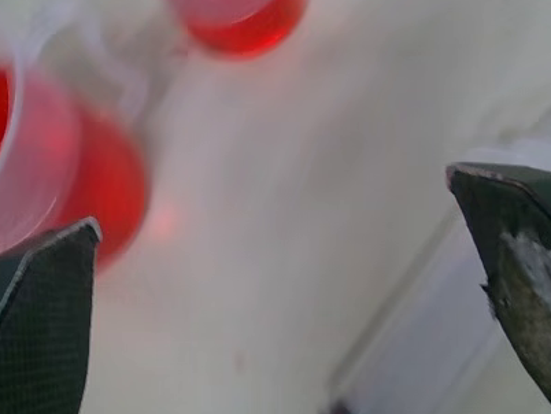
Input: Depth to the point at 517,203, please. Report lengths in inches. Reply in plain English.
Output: 3.2 inches.
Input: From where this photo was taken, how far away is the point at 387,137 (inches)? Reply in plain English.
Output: Its depth is about 9.3 inches.
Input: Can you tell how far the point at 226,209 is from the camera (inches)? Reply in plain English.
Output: Roughly 9.4 inches from the viewpoint.
